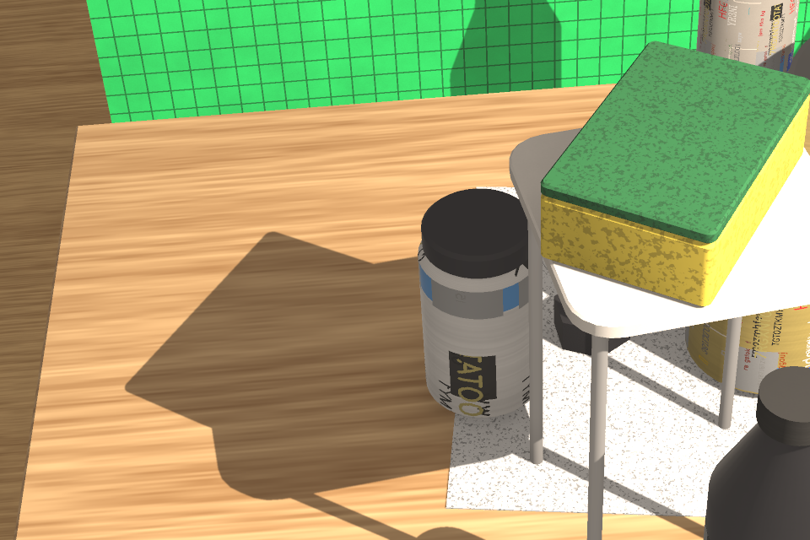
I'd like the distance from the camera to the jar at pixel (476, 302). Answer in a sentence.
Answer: I'd say 840 mm.
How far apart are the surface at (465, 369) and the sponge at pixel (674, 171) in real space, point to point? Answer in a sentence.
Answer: It comes to 237 mm.
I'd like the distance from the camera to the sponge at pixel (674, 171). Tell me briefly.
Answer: 667 mm or so.
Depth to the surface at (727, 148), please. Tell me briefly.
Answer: Maybe 676 mm.
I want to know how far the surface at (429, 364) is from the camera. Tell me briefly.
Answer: About 893 mm.
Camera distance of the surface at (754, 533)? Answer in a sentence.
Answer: That's 660 mm.
